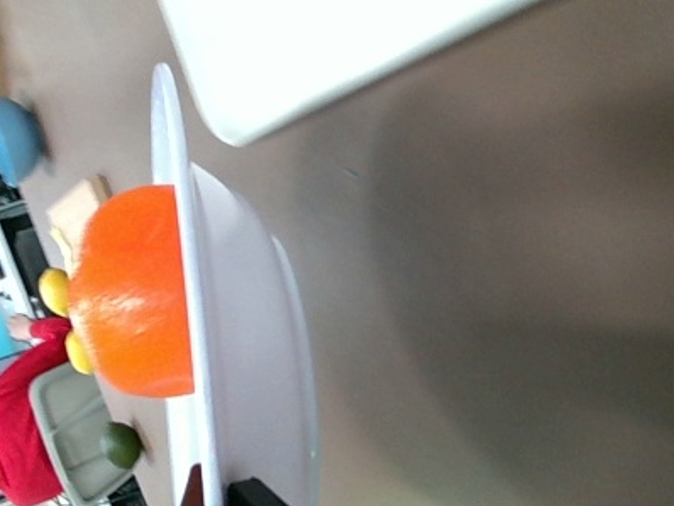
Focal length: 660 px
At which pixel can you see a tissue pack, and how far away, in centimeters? I don't see any tissue pack in this image.
what is distance of the orange to the camera
Round it. About 18 cm.
